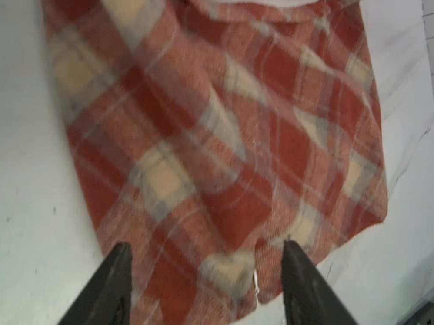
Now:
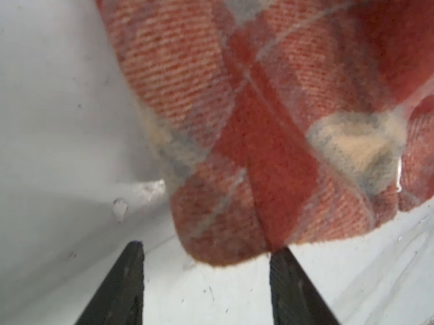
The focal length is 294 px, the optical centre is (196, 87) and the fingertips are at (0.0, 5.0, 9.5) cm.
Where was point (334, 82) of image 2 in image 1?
[209, 239]
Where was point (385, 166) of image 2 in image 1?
[245, 279]
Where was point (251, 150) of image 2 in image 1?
[161, 289]
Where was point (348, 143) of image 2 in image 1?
[224, 268]
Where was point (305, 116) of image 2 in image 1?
[198, 258]
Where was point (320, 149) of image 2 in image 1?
[207, 275]
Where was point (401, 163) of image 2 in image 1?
[256, 275]
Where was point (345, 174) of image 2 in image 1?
[222, 288]
